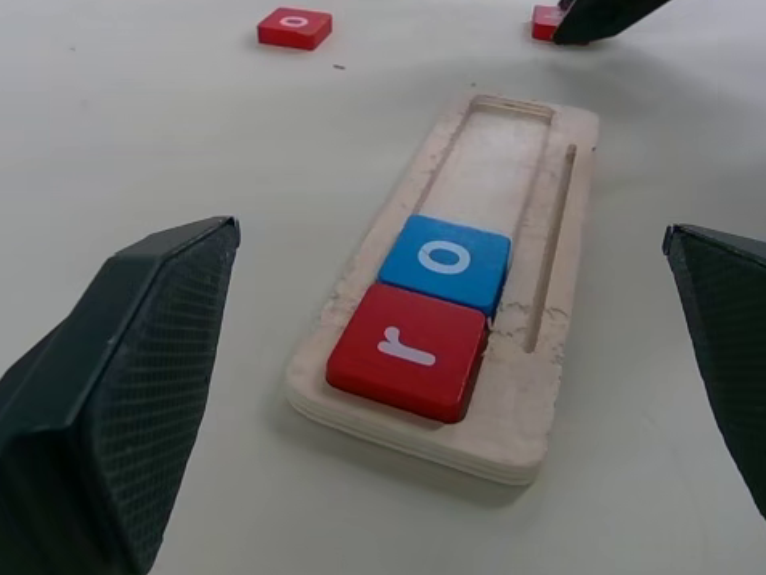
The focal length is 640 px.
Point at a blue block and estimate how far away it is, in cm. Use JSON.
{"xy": [458, 264], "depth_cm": 16.0}
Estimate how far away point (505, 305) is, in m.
0.15
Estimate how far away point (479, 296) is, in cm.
15.1
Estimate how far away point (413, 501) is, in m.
0.12
